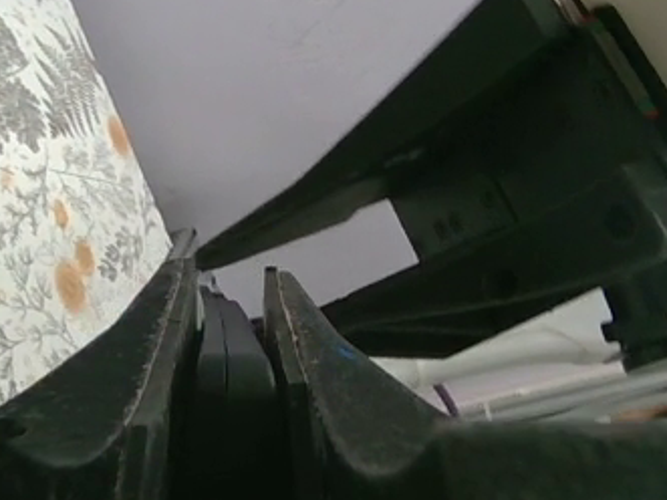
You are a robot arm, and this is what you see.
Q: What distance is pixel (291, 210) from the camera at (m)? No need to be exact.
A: Approximately 0.23 m.
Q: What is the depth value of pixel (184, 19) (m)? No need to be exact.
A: Estimated at 0.74 m.
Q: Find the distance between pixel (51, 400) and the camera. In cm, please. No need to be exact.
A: 8 cm, roughly.
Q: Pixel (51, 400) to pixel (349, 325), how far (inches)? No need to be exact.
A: Just about 6 in.
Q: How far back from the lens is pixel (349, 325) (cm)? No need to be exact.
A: The depth is 22 cm.
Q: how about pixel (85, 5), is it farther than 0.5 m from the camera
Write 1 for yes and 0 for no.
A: 1
